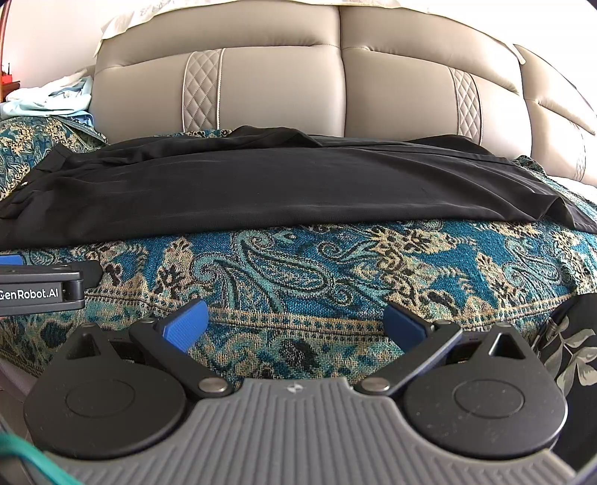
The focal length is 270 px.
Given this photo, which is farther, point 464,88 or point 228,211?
point 464,88

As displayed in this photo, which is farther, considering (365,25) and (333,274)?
(365,25)

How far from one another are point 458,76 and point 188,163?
0.71 meters

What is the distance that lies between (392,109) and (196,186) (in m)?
0.53

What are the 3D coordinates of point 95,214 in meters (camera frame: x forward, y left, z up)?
(0.212, 0.186, 0.020)

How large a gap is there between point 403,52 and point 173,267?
73.9 cm

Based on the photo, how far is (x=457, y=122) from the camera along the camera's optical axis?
0.58 m

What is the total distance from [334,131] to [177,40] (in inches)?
18.73

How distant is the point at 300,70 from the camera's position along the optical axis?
56.3 cm

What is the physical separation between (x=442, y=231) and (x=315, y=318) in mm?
139

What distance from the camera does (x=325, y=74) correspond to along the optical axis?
0.57 m

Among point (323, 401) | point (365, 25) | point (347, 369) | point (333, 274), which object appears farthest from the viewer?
point (365, 25)

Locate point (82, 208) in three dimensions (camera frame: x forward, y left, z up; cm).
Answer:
(21.8, 21.3, 2.8)

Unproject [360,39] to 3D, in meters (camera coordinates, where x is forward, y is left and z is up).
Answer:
(0.577, -0.167, 0.509)

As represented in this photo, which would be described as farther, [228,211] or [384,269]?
[228,211]

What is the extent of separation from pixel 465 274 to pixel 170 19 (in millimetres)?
815

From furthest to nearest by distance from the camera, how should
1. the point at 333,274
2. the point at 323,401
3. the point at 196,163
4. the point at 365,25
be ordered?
1. the point at 365,25
2. the point at 196,163
3. the point at 333,274
4. the point at 323,401

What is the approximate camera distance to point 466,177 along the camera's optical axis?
0.30 meters

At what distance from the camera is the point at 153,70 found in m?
0.53

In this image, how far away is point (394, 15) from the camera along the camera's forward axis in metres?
0.54

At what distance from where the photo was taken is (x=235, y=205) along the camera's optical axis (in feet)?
0.74

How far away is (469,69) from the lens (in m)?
0.58

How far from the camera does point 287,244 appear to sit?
19.9 cm
